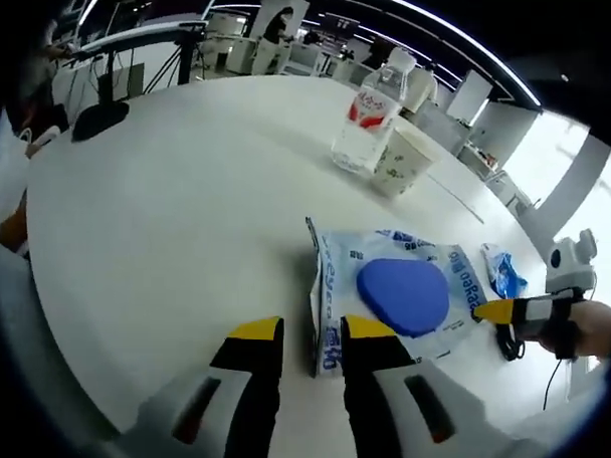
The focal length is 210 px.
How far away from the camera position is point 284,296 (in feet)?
0.459

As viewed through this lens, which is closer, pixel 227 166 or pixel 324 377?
pixel 324 377

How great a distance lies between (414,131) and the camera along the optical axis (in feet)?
2.345

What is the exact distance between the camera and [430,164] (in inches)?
8.38

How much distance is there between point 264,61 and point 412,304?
12.406 ft

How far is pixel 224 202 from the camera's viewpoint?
0.173m

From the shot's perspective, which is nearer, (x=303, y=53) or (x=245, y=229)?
(x=245, y=229)

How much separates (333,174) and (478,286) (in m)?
0.225

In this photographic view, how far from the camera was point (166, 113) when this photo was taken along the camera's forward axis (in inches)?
9.33

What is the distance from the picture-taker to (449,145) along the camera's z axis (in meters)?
1.243

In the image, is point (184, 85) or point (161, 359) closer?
point (161, 359)

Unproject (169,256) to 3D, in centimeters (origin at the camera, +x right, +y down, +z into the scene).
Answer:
(-9.6, 2.0, 12.6)

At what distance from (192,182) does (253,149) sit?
0.093m

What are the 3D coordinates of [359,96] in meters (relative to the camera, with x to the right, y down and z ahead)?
(0.063, -0.156, 0.210)

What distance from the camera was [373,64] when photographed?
2051 mm

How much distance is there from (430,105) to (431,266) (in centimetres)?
165.9

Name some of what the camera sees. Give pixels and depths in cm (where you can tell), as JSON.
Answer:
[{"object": "clear plastic bag", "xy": [343, 259]}, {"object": "paper cup", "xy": [404, 167], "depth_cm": 22.8}, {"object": "white table", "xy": [165, 217], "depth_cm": 14.3}, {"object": "water bottle", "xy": [366, 127]}]

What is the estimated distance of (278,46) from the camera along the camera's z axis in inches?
94.57
